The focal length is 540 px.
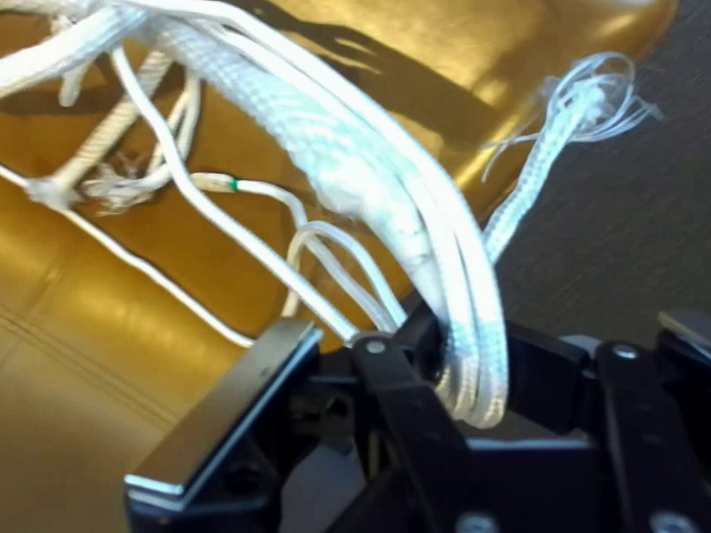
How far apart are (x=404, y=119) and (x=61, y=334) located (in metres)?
0.275

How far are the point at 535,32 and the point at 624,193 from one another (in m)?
0.806

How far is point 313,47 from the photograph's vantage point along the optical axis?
0.323 m

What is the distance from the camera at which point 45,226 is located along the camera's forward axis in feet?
1.229

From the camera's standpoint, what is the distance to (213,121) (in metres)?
0.344

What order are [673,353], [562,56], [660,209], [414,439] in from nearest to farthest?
[414,439]
[673,353]
[562,56]
[660,209]

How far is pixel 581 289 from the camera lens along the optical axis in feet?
3.633

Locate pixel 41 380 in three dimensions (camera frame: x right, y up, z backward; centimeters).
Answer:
(-21.3, -7.8, -36.6)

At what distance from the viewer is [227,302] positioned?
0.397m

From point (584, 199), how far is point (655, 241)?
0.564 feet

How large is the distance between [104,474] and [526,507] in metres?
0.353

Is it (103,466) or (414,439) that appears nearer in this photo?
(414,439)

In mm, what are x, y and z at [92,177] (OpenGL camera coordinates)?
(-175, 60, -362)

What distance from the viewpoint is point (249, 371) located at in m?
0.117

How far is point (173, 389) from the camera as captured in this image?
38.8 centimetres

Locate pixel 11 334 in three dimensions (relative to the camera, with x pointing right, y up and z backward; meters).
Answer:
(-0.234, -0.046, -0.368)

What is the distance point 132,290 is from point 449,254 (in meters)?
0.305

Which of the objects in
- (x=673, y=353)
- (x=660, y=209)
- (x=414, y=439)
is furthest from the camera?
(x=660, y=209)

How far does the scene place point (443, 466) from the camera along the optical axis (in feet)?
0.277

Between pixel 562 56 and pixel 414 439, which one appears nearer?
pixel 414 439

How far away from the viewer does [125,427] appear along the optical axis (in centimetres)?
37.3

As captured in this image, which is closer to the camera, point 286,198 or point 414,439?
point 414,439

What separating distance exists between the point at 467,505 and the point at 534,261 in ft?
3.497
